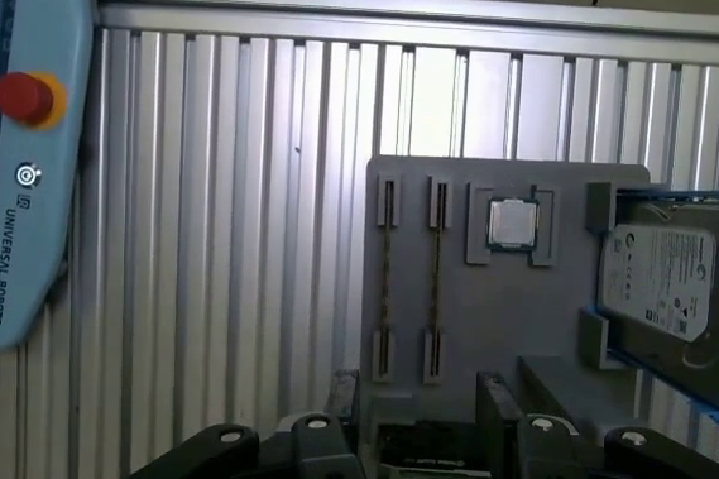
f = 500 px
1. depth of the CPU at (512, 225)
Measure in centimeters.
35.1 centimeters
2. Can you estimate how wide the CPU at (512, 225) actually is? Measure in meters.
0.034 meters
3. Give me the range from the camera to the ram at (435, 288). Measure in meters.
0.363 meters
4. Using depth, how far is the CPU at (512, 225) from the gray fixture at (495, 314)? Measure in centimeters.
6.7 centimeters
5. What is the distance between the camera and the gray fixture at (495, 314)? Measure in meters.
0.366 meters
